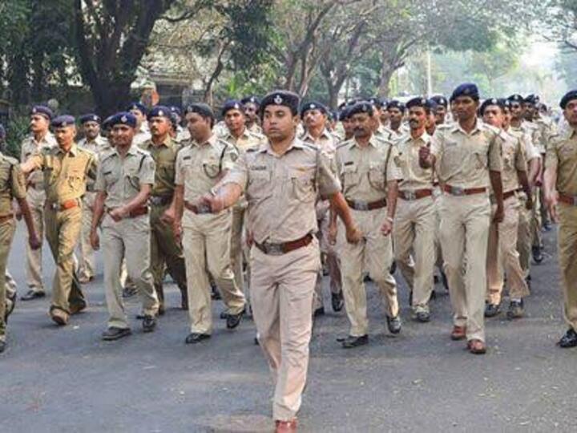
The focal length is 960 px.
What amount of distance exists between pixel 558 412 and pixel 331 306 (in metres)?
3.79

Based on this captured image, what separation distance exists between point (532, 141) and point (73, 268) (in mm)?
4988

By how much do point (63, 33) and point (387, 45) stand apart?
60.5ft

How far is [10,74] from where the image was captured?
995 inches

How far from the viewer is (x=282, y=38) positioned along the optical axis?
2986cm

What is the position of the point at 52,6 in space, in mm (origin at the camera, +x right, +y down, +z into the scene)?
(-5499, -4901, 22250)

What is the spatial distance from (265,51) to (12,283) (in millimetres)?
17598

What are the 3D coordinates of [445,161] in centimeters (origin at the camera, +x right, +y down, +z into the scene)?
(121, -42, 739)

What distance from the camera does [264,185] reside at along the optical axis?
5.54m

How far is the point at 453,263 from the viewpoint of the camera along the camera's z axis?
7336 millimetres

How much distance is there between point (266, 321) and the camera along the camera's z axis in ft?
18.3

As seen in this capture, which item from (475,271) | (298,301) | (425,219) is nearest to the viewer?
(298,301)

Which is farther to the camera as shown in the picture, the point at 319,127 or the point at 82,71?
the point at 82,71

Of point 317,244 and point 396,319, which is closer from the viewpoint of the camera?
point 317,244

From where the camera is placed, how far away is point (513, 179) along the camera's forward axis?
28.0 ft

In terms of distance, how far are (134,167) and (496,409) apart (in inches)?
151

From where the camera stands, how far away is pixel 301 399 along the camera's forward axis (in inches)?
237

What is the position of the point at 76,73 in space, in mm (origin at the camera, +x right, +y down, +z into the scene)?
(-5816, -3925, 26203)

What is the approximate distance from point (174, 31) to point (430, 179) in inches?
903

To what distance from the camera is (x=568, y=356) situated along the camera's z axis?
690 centimetres

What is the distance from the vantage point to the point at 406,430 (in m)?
5.41

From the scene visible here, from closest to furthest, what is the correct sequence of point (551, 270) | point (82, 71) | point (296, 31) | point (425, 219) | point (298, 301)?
1. point (298, 301)
2. point (425, 219)
3. point (551, 270)
4. point (82, 71)
5. point (296, 31)

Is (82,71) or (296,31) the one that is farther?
(296,31)
